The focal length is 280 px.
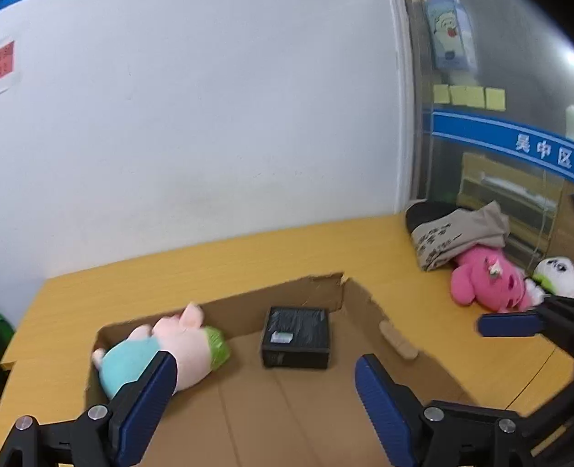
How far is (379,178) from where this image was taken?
1011mm

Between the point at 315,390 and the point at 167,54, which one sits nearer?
the point at 315,390

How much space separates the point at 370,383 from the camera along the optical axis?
3.89 inches

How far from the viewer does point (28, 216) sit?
57.5 cm

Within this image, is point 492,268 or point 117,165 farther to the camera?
point 117,165

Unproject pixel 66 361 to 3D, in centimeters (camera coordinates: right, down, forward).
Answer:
(-41.6, 22.3, 36.4)

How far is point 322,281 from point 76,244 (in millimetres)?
723

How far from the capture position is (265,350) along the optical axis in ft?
1.21

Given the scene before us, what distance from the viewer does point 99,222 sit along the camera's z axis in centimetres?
68.9

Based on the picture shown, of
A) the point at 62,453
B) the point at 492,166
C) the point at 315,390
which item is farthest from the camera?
the point at 492,166

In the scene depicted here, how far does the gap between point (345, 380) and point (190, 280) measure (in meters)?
0.43

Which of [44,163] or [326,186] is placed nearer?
[44,163]

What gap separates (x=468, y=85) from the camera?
29.39 inches

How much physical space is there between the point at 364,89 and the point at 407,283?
0.66m

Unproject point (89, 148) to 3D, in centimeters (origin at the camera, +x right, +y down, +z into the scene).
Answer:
(-52.9, -25.9, 61.1)

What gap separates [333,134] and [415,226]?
1.284 ft

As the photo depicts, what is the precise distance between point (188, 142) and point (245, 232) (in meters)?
0.34

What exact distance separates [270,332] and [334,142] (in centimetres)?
69.4

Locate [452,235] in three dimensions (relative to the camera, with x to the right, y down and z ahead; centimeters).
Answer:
(42.1, -1.1, 63.0)

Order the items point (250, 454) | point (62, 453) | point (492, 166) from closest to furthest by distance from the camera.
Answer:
point (62, 453)
point (250, 454)
point (492, 166)

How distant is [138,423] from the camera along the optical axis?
0.07m

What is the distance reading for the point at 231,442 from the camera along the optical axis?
26.6 centimetres

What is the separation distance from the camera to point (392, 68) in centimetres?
86.9
